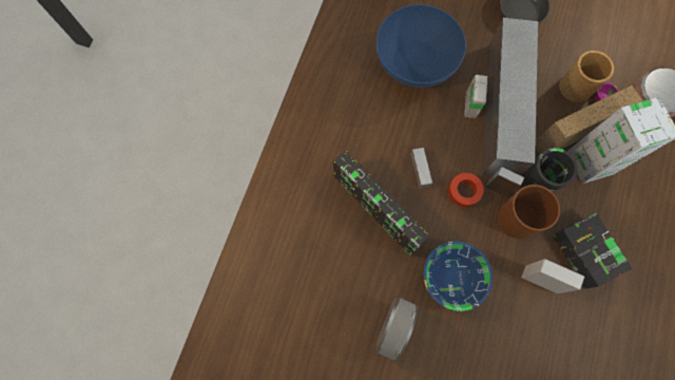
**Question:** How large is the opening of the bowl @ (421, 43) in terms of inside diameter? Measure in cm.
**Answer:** roughly 15cm

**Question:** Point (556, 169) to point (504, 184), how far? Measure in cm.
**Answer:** roughly 10cm

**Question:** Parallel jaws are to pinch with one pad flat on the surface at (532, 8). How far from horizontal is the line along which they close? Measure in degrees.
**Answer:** roughly 89°

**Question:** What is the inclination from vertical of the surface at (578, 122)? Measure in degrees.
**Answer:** roughly 89°

